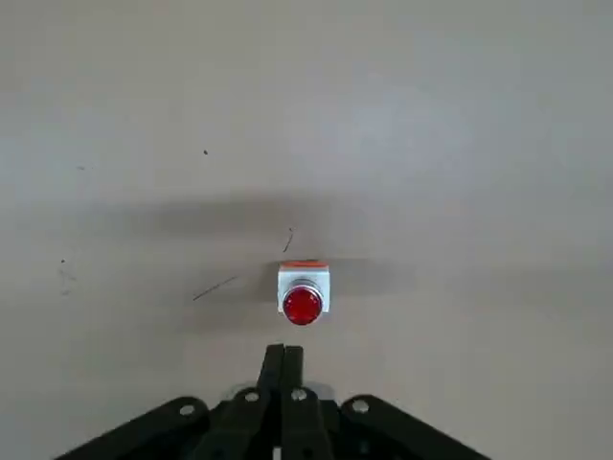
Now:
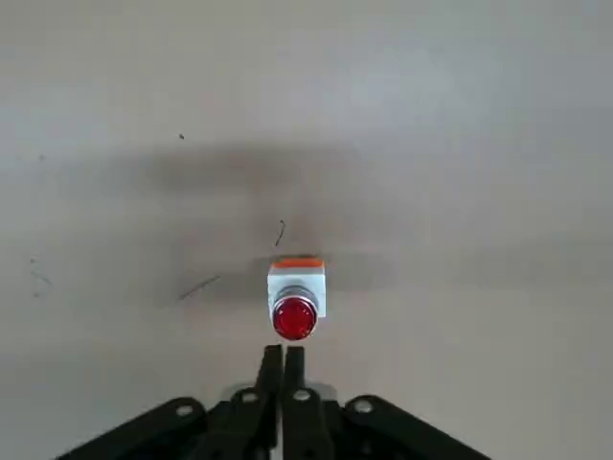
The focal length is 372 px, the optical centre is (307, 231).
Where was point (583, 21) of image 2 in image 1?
[548, 63]
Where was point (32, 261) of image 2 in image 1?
[61, 261]
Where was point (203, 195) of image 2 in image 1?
[221, 203]
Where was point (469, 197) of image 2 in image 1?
[458, 210]
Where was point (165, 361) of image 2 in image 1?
[176, 361]
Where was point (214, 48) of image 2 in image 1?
[237, 78]
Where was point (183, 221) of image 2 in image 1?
[202, 227]
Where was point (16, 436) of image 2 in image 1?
[28, 435]
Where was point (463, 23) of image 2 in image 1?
[448, 61]
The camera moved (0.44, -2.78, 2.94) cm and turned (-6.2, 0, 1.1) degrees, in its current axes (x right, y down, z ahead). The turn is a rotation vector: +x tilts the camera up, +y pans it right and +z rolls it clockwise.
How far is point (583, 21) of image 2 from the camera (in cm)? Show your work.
In image 1: (548, 63)
Lens distortion: small
Without the rotation = (548, 63) rotated by (6.2, 0, -1.1) degrees = (558, 7)
Disparity in x = 558 − 583 = -25 px
Pixels from centre = 558 − 307 = 251 px
Depth = (focal length × move right − pixels from centre × move ahead) ÷ disparity = (372 × 0.44 − 251 × 2.94) ÷ (-25) = (163.68 − 737.94) ÷ (-25) = -574.26 ÷ (-25) = 23.0 cm
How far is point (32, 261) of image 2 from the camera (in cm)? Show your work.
In image 1: (61, 261)
Lens distortion: small
Without the rotation = (61, 261) rotated by (6.2, 0, -1.1) degrees = (62, 225)
Disparity in y = 225 − 261 = -36 px
Pixels from centre = 225 − 231 = -6 px
Depth = (focal length × move down − pixels from centre × move ahead) ÷ disparity = (372 × (-2.78) − (-6) × 2.94) ÷ (-36) = (-1034.16 − (-17.64)) ÷ (-36) = -1016.52 ÷ (-36) = 28.2 cm
